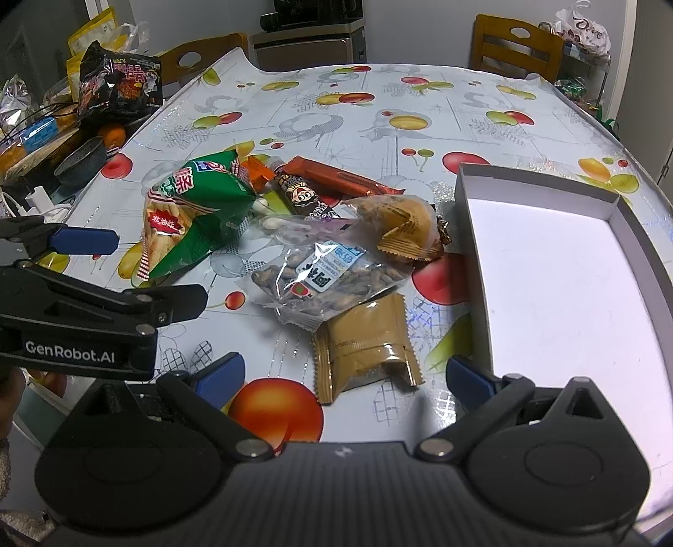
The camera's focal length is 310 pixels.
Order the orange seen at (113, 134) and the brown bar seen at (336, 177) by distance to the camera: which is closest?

brown bar

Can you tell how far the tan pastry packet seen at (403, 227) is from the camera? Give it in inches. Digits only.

7.7

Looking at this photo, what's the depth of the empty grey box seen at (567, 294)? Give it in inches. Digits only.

7.9

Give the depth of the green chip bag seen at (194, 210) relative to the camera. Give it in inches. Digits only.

9.2

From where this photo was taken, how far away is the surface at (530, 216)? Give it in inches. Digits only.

10.1

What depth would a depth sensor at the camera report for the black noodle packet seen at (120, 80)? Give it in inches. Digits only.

16.2

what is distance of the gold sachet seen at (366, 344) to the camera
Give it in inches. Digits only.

6.7

